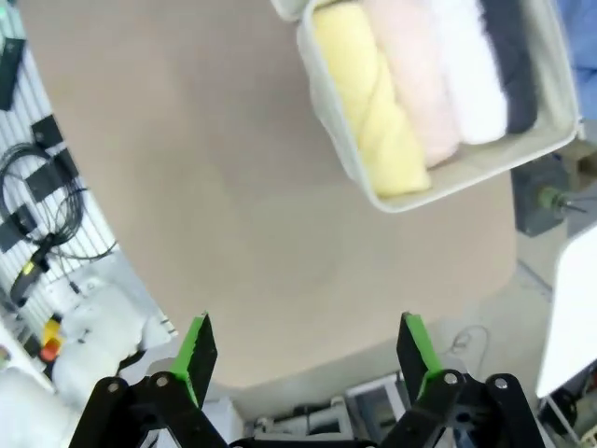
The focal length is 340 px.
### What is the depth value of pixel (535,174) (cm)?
Roughly 102.9 cm

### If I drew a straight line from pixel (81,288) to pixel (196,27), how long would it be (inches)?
Roughly 21.7 in

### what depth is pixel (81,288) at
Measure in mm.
Roughly 597 mm

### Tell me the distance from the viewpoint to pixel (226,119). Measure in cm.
Roughly 40.2 cm

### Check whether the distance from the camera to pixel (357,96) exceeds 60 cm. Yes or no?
No

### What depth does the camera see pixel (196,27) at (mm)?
Roughly 350 mm

